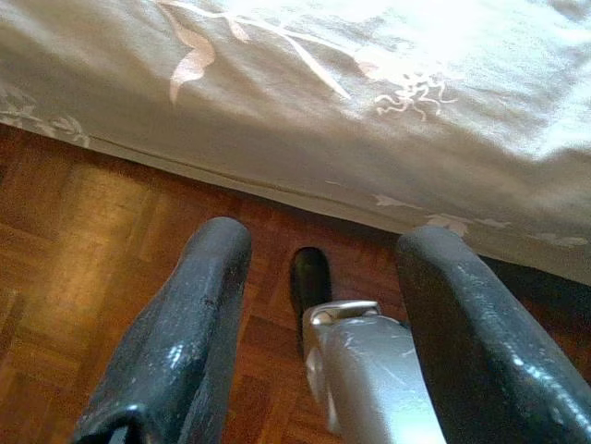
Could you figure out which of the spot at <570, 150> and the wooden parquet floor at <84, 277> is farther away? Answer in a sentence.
In terms of distance to the camera, between the spot at <570, 150> and the wooden parquet floor at <84, 277> the larger belongs to the wooden parquet floor at <84, 277>.
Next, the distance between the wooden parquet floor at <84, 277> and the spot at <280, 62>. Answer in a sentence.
The spot at <280, 62> lies at a distance from the wooden parquet floor at <84, 277> of about 60.0 cm.
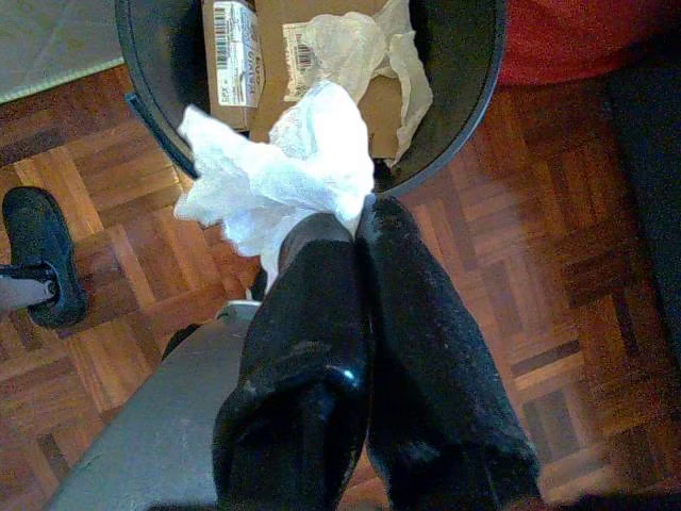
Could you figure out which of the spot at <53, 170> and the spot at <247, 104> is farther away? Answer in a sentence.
In terms of distance to the camera, between the spot at <53, 170> and the spot at <247, 104> the larger belongs to the spot at <53, 170>.
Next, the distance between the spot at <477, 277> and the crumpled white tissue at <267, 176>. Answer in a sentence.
The crumpled white tissue at <267, 176> lies at a distance from the spot at <477, 277> of about 66.2 cm.
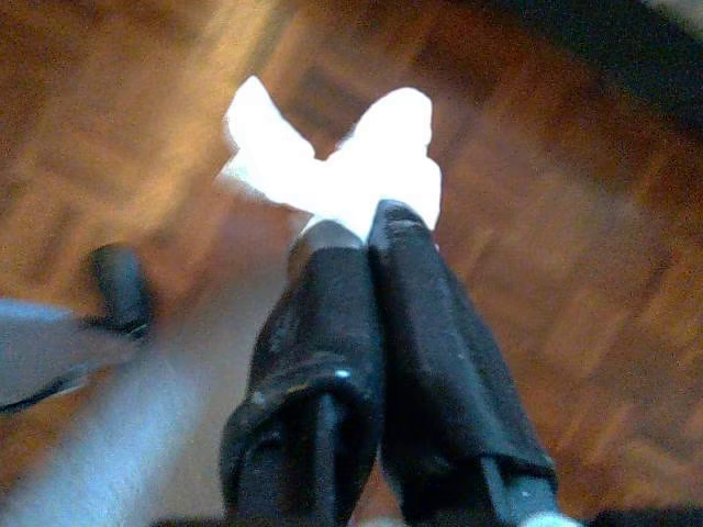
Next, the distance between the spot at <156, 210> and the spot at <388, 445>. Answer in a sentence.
The spot at <388, 445> lies at a distance from the spot at <156, 210> of about 63.0 cm.
